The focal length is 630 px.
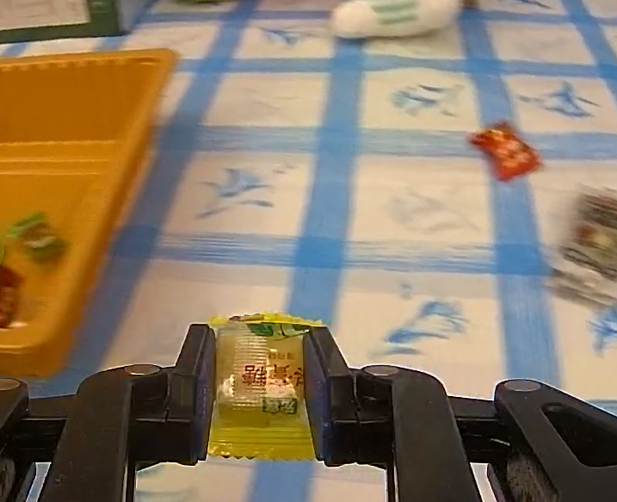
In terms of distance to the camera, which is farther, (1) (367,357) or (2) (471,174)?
(2) (471,174)

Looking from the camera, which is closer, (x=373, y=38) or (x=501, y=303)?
(x=501, y=303)

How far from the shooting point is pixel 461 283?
13.89 inches

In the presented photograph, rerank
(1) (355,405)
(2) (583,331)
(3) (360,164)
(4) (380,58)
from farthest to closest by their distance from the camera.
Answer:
(4) (380,58)
(3) (360,164)
(2) (583,331)
(1) (355,405)

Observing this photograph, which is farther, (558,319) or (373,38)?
(373,38)

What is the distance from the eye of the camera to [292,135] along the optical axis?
0.460 m

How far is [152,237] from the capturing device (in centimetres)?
39.5

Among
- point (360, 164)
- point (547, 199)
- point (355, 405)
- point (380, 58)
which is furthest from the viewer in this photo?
point (380, 58)

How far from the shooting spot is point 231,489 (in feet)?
0.890

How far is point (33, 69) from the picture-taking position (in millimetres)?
444

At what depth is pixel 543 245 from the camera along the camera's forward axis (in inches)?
14.44

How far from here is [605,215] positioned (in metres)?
0.352

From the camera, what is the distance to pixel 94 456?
0.072m

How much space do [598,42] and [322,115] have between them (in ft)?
0.950

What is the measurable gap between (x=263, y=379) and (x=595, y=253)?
0.859 ft

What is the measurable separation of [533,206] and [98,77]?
0.319m

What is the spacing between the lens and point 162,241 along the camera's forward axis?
0.390 metres

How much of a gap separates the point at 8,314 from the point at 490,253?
0.924 feet

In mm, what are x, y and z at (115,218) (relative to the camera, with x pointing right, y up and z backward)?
(-118, 19, -385)

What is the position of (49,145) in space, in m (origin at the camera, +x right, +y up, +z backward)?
(-0.202, 0.080, -0.471)

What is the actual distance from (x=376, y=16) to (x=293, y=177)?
20.0cm

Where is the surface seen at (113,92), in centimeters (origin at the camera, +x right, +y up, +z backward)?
(-14.4, 11.6, -45.0)

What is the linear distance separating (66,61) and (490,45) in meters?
0.364
